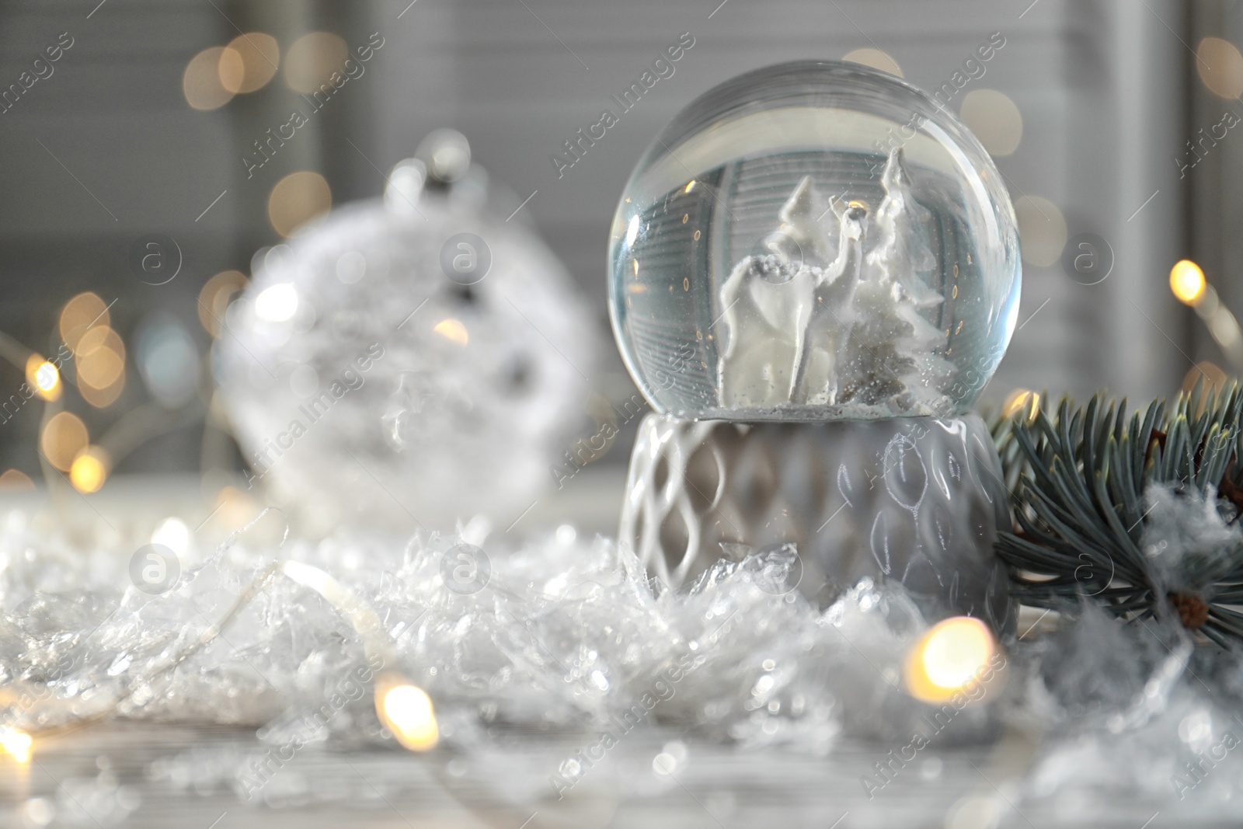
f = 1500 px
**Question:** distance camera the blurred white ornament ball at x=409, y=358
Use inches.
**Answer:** roughly 14.2 in

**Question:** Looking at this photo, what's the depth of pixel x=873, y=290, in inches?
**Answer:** roughly 8.7 in

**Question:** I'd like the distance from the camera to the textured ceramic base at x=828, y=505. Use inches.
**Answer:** roughly 8.5 in

